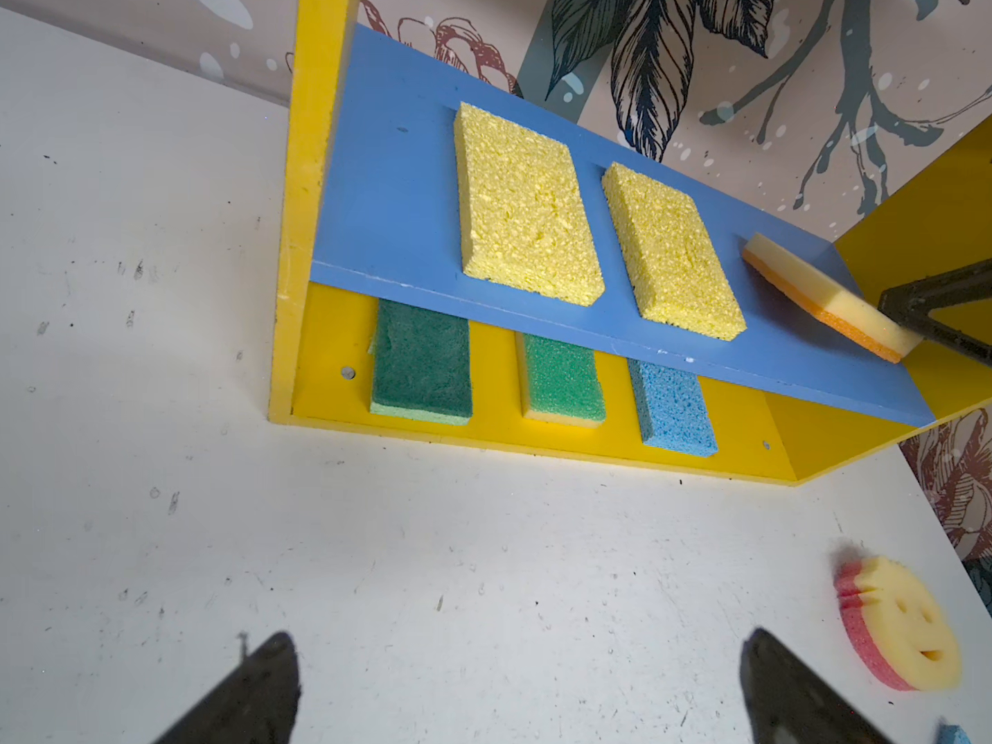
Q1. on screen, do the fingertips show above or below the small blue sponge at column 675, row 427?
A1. below

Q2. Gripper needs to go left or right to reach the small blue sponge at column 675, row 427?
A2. right

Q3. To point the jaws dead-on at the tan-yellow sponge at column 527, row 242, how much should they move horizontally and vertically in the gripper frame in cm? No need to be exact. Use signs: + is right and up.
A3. [1, 4]

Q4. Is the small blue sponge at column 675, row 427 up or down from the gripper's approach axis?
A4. down

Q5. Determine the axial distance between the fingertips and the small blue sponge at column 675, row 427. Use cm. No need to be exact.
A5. 30

